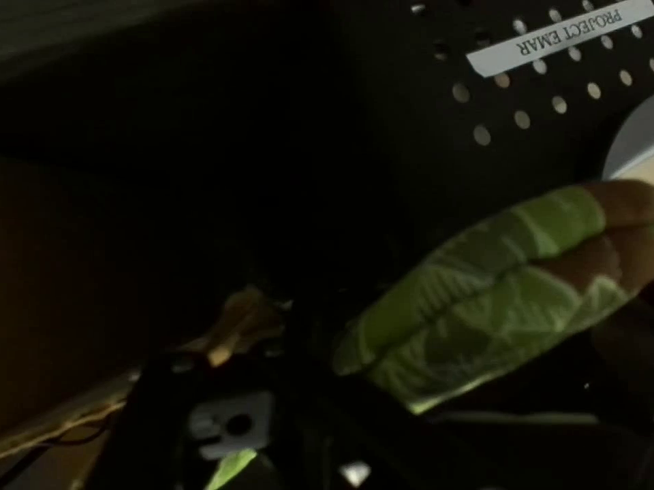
Query: How far is the black perforated bin at column 400, row 20 from where the picture was taken?
Result: approximately 19.6 centimetres
Query: Pick the nearer of the spot at column 140, row 98 and the spot at column 475, row 77.
Result: the spot at column 475, row 77
Query: As seen in the photo, which lies farther from the camera: the spot at column 38, row 22 or the spot at column 276, row 374?
Result: the spot at column 38, row 22
Query: what is distance of the spot at column 15, row 32 to the camera
Result: approximately 17.9 centimetres
Query: Based on this photo, what's the distance between the spot at column 15, row 32 and the black perforated bin at column 400, row 20?
Result: approximately 13.7 centimetres
Query: For the log: distance between the spot at column 475, row 77 and the spot at column 140, row 98?
Result: approximately 15.1 centimetres
Query: What's the distance to the spot at column 48, row 19 from the camera position?
Result: approximately 18.2 centimetres
Query: How far apart, point to point, are the spot at column 38, row 22 and the spot at column 464, row 71?
Result: approximately 15.5 centimetres
